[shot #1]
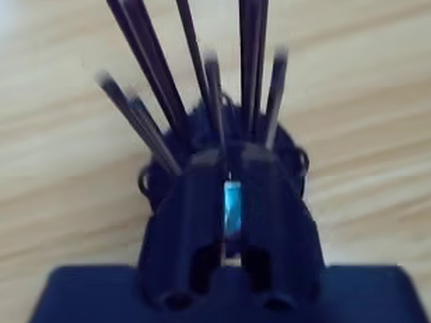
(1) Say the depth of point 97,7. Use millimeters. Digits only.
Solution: 336
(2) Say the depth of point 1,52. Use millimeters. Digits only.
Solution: 331
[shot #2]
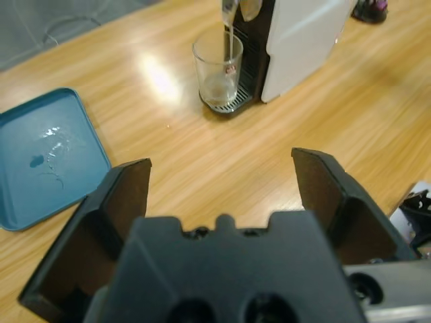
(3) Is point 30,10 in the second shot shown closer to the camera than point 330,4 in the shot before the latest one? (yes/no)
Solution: No
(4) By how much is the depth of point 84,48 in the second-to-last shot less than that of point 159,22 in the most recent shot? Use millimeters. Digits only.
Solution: 149
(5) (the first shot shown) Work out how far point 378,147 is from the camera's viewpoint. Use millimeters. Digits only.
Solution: 295
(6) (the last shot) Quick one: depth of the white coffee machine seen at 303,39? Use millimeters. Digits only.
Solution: 299
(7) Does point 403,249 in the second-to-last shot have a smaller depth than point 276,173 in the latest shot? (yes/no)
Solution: Yes
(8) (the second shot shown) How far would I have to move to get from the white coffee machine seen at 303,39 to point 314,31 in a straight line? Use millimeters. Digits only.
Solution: 24
